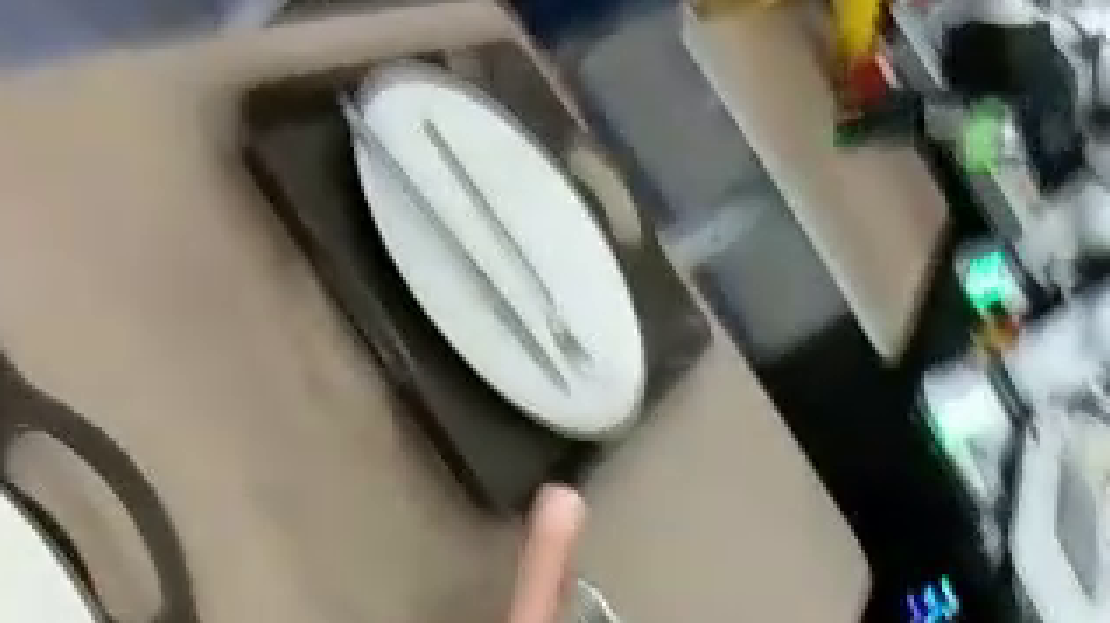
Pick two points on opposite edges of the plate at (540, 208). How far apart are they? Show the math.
True size: about 27.2 cm
Edge pixels: (382, 71), (621, 430)
Apparent size = sqrt((621 - 382)^2 + (430 - 71)^2) = 431 px
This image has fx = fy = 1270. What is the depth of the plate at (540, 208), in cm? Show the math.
Distance from the camera = focal length * true size / apparent size = 1270 * 27.2 / 431 = 80.1 cm
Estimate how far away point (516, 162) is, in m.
0.867
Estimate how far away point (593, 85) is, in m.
1.973
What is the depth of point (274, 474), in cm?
57.3
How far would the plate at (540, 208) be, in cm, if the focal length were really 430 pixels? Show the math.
Distance from the camera = focal length * true size / apparent size = 430 * 27.2 / 431 = 27.1 cm
